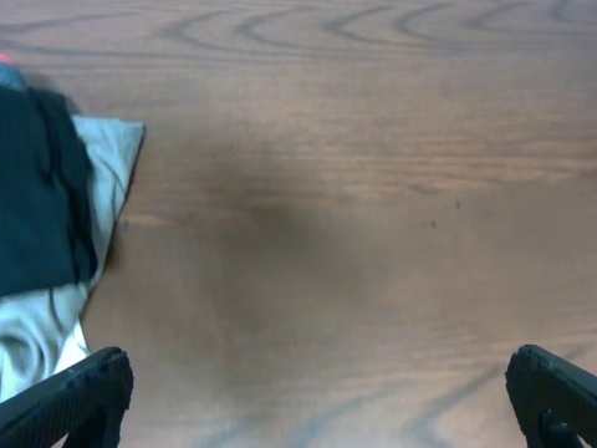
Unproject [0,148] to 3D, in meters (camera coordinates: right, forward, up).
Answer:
(-0.216, 0.304, 0.055)

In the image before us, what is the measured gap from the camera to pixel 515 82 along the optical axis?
49.7 cm

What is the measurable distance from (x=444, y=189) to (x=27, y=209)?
14.70 inches

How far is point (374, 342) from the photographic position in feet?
1.176

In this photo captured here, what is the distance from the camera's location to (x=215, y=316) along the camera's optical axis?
361 mm

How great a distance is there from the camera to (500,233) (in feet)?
1.343

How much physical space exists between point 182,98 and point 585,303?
473 mm

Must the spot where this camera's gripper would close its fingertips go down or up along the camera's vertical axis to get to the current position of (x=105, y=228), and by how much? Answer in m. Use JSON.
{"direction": "up", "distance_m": 0.030}

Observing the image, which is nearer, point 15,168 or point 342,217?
point 15,168

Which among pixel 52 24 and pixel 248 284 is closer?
pixel 248 284

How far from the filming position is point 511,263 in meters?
0.397

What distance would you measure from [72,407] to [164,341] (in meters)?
0.290

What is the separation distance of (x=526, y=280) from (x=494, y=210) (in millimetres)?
79

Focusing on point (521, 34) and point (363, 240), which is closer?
point (363, 240)

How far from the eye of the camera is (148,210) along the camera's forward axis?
0.397m

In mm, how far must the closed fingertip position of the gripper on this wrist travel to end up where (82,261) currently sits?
265

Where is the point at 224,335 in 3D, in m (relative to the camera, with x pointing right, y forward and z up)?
(-0.064, 0.354, -0.097)

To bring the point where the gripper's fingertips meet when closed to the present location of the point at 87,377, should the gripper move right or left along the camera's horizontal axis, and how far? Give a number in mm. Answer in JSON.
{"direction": "left", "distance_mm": 46}

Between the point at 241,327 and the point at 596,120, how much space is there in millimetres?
493

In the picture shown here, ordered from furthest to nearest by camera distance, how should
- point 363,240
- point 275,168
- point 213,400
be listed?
point 275,168 → point 363,240 → point 213,400

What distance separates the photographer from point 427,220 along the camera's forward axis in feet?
1.346

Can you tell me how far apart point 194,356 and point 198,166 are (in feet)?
0.614

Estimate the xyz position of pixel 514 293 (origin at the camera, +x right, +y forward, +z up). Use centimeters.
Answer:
(21.3, 38.4, -6.8)

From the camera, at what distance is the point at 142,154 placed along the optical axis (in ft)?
1.384

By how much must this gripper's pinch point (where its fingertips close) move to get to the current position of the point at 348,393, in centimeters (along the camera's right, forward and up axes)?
(3.8, 24.5, -11.0)

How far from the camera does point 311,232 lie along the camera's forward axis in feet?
1.305

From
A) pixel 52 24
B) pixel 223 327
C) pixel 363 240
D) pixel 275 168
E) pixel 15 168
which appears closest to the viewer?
pixel 15 168
